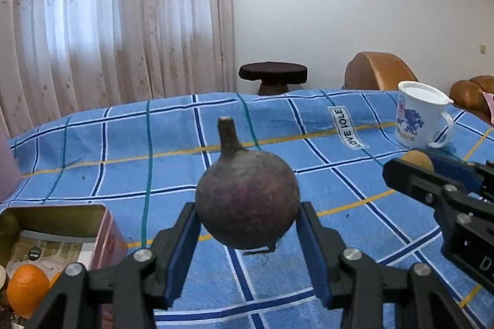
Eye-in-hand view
far object the open gold-lined tin vs the dark purple mangosteen: open gold-lined tin
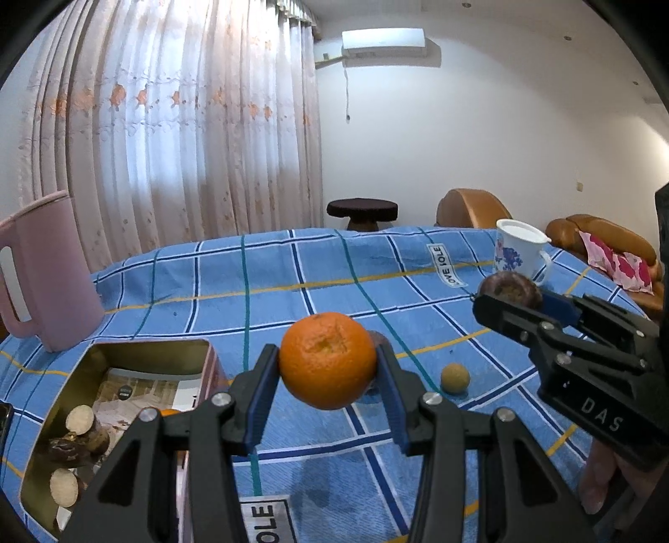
far object the open tin vs the desk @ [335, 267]: desk
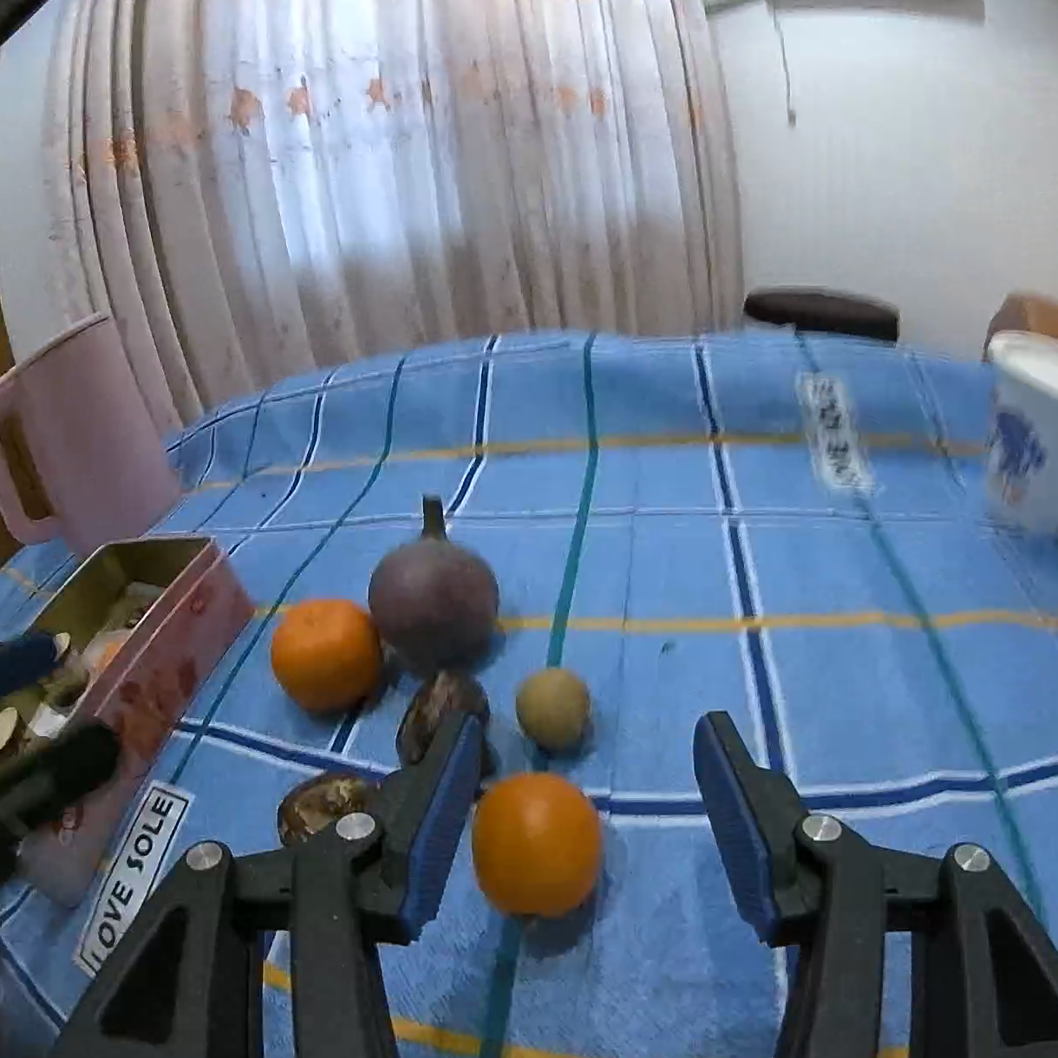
far object the small orange vs the tray: tray
